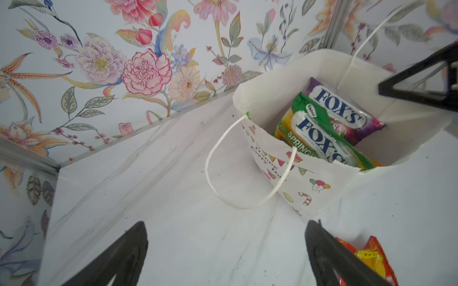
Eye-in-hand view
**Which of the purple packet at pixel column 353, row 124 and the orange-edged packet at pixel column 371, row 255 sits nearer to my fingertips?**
I'd say the purple packet.

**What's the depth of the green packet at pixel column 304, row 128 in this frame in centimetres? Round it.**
The depth is 23 cm.

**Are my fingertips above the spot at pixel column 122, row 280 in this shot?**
Yes.

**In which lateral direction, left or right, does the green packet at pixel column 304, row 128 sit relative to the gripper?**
The answer is right.

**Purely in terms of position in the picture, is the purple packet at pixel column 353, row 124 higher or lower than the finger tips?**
The purple packet at pixel column 353, row 124 is higher in the picture.

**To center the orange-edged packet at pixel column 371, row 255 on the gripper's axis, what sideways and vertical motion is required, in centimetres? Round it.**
It's 27 cm to the right and 22 cm down.

